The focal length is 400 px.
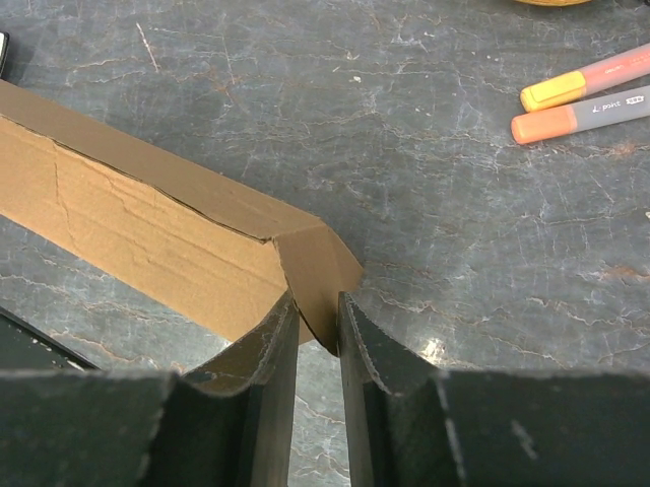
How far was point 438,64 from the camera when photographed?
1.163ft

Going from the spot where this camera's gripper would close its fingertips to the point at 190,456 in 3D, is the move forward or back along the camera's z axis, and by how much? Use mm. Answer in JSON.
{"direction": "back", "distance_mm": 114}

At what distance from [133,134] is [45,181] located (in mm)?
232

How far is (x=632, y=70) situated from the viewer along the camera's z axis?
0.311 meters

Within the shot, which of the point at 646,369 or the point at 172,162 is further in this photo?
the point at 646,369

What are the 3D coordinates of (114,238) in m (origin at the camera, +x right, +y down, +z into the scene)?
(-0.098, -0.003, 0.185)

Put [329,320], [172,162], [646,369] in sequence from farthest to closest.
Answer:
[646,369]
[172,162]
[329,320]

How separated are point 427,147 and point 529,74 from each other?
4.21 inches

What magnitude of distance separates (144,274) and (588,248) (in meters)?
0.319

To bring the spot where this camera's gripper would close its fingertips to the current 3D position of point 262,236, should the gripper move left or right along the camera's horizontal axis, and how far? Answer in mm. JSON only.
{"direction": "left", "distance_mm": 22}

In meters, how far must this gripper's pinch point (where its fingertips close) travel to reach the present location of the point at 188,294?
0.064

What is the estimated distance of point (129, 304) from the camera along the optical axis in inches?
14.83

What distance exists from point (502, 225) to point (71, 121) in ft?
1.015

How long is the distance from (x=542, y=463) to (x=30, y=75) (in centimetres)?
57.5

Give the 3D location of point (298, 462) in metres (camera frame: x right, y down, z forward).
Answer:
(-0.021, 0.181, 0.328)

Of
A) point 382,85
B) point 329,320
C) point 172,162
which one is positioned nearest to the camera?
point 329,320

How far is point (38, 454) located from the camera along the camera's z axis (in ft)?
0.098

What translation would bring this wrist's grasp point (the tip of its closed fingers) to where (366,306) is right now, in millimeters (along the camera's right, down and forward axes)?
(38, 32, 187)

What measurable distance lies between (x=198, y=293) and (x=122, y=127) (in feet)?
1.032

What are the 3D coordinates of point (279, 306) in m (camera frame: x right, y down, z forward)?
(-0.014, 0.020, 0.125)

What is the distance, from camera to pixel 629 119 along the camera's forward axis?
310mm

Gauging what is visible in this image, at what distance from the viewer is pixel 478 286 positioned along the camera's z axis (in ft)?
1.055

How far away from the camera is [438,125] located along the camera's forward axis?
347mm

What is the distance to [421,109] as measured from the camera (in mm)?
351

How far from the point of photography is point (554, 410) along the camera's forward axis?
32 mm

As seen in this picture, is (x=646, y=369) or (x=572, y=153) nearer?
(x=646, y=369)
